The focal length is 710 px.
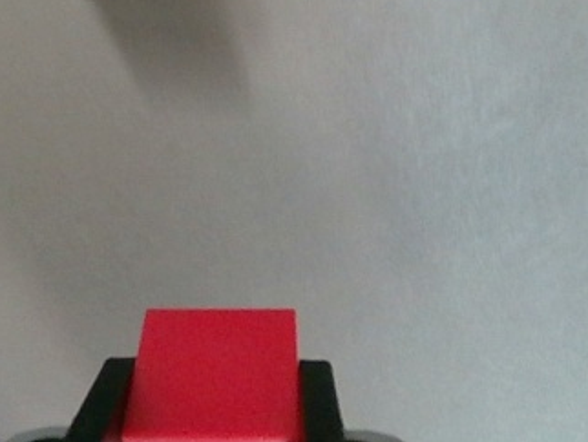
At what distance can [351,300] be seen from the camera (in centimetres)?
27.3

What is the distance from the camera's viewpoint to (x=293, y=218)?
0.826 feet

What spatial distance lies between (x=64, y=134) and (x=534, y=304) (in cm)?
17.9

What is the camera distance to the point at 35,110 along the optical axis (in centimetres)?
23.4

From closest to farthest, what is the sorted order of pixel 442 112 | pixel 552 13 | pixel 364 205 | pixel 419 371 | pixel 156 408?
1. pixel 156 408
2. pixel 552 13
3. pixel 442 112
4. pixel 364 205
5. pixel 419 371

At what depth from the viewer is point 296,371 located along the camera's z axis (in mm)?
142

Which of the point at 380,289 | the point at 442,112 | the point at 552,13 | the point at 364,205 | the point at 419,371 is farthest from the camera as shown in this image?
the point at 419,371

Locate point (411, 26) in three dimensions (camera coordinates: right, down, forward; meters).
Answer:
(0.034, -0.057, 0.205)

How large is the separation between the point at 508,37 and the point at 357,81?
46mm

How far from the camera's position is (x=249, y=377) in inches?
5.53

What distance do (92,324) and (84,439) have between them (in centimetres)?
17.3

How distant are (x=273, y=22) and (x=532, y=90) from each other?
81 mm

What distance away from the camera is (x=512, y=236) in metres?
0.25

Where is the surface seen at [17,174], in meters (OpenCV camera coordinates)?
(-0.100, -0.017, 0.251)

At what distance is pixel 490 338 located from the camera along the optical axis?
279 millimetres

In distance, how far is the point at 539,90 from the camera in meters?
0.21

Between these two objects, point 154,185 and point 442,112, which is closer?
point 442,112

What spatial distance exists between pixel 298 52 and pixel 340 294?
100 mm

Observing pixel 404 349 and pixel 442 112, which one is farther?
pixel 404 349

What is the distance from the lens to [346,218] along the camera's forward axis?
0.819 ft

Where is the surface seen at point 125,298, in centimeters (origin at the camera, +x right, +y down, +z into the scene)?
(-6.8, 3.1, 28.4)

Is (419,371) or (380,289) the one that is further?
(419,371)

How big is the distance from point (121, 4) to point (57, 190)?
0.257ft
